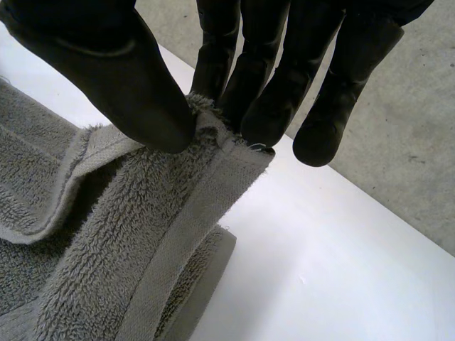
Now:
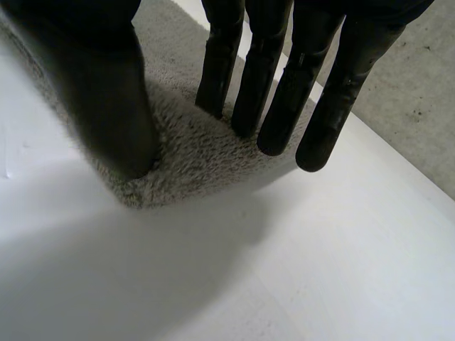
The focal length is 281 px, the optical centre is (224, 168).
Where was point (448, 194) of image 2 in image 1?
[350, 180]
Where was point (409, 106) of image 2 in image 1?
[307, 107]
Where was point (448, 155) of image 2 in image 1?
[344, 146]
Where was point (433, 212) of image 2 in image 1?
[321, 200]
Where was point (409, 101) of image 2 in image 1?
[305, 103]
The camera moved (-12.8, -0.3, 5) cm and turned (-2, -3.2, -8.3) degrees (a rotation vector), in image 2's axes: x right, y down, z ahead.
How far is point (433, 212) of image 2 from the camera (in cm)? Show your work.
In image 1: (321, 200)
Lens distortion: small
Corrected for the turn = (321, 200) rotated by (2, 3.2, 8.3) degrees = (333, 206)
Parallax in x = 333 - 433 = -100 px
Pixels from centre = 333 - 224 = 109 px
Depth = (focal length * move right - pixels from centre * move ahead) / parallax = (281 * (-12.8) - 109 * 5) / (-100) = (-3596.8 - 545) / (-100) = -4141.8 / (-100) = 41.4 cm
